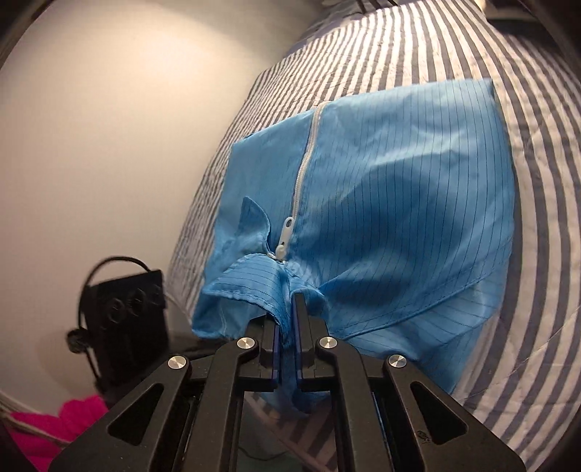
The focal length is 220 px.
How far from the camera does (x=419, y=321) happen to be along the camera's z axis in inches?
4.32

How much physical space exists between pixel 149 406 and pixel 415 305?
13.9 cm

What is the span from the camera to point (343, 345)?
7.9 centimetres

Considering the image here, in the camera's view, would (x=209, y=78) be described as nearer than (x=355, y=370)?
No

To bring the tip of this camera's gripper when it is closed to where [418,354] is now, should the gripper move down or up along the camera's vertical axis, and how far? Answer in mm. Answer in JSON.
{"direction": "down", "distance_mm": 35}

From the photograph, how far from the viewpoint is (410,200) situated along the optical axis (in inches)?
4.59

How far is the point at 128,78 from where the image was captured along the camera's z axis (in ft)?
1.376

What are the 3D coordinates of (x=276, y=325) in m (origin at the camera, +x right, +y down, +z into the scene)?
(-0.002, 0.038, 0.097)

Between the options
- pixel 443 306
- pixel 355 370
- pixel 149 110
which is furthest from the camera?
pixel 149 110

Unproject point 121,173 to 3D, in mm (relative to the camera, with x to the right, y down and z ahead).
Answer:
(-436, -181, 483)

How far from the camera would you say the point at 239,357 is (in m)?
0.075

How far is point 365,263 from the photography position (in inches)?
5.43

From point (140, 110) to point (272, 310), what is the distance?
2.223ft

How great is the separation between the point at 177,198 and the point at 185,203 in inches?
1.15

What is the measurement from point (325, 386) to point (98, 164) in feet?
2.231

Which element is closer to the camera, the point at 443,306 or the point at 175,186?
the point at 443,306

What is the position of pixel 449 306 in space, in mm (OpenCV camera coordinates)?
(95, 38, 99)

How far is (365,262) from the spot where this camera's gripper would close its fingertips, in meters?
0.057

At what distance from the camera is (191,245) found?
0.509 m

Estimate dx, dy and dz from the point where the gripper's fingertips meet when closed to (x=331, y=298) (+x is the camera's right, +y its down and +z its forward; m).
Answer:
(0.032, 0.003, 0.016)

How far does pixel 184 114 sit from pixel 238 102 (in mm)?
186

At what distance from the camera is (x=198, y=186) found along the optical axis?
618 mm

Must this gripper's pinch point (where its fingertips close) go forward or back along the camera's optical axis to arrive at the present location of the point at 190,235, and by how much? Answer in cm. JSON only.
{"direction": "forward", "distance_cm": 40.4}

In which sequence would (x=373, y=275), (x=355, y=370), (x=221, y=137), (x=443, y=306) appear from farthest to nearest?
(x=221, y=137), (x=373, y=275), (x=443, y=306), (x=355, y=370)

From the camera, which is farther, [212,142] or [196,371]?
[212,142]

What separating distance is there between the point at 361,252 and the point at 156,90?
2.309 feet

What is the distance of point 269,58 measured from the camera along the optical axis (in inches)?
26.12
